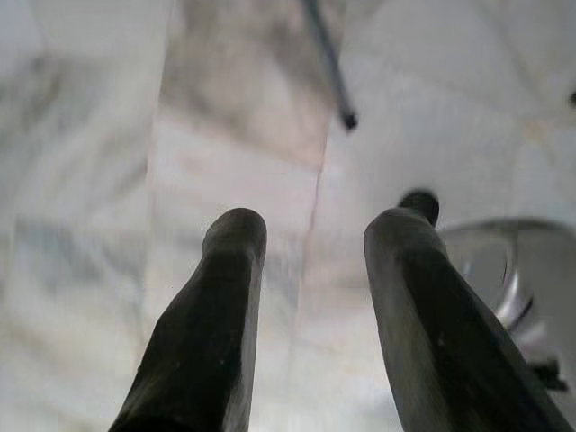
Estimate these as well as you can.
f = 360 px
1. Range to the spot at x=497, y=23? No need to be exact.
approximately 563 mm
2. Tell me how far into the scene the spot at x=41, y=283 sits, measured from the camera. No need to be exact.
approximately 650 mm
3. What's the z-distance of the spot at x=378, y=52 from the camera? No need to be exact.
approximately 572 mm
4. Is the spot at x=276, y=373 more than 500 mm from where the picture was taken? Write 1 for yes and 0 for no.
1
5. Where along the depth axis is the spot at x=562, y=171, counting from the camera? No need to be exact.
approximately 562 mm
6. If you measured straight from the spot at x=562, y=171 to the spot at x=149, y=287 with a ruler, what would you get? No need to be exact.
approximately 699 mm
